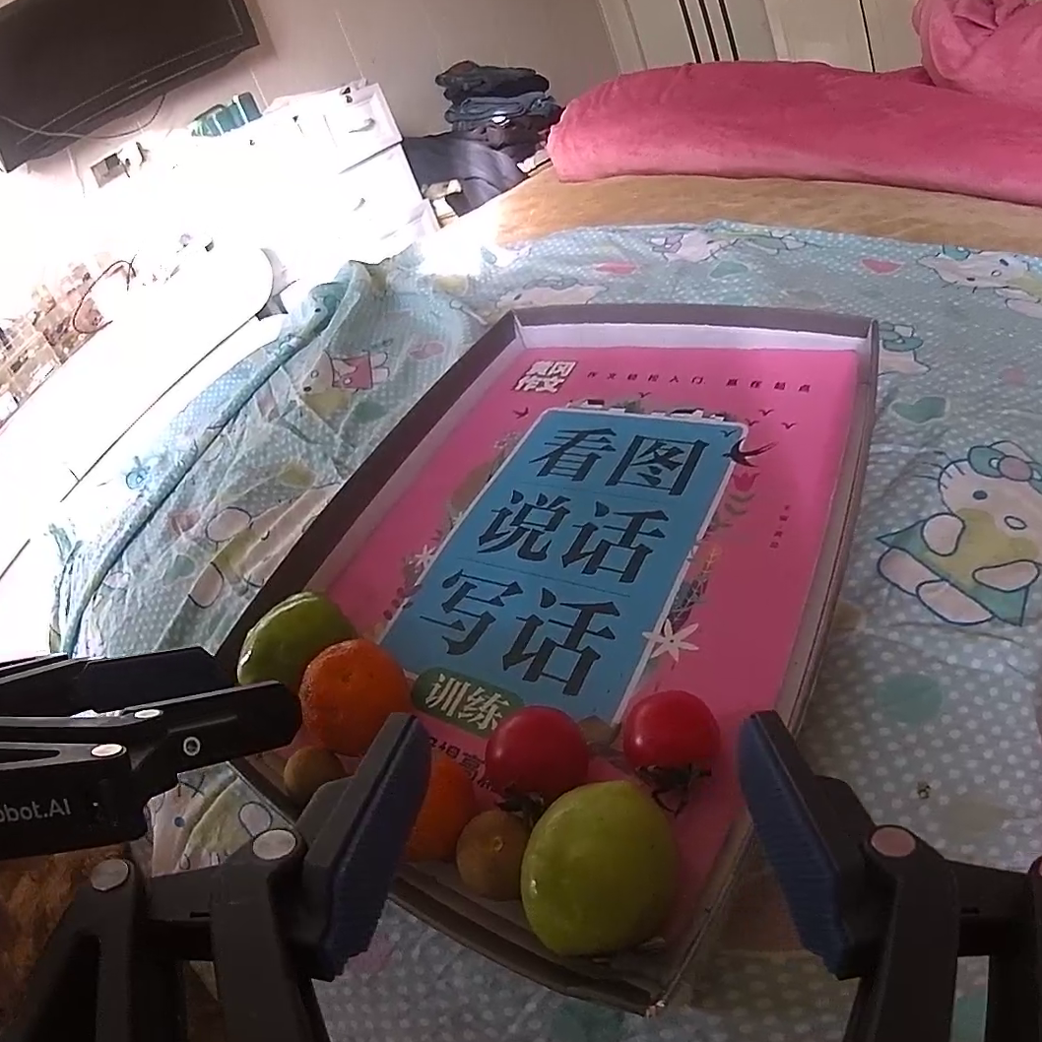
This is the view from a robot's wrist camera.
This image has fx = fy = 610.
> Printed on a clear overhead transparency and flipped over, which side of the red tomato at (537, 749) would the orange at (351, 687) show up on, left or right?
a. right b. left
a
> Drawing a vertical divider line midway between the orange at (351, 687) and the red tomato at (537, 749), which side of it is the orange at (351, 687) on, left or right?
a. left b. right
a
